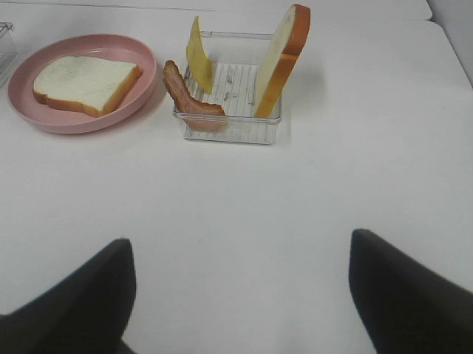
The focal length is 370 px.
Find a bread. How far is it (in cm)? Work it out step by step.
Pixel: (89, 85)
Edges: (35, 78), (127, 92)
Apparent span = √((127 − 35)² + (92 − 78)²) = 93 px
Physical span ≈ 13.6 cm
Distance from the camera = focal length × physical span / apparent span = 370 × 13.6 / 93 = 54.1 cm
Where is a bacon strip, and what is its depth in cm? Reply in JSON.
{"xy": [186, 103], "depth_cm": 45.6}
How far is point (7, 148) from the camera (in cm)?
47.7
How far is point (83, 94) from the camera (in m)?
0.503
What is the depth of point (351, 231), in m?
0.394
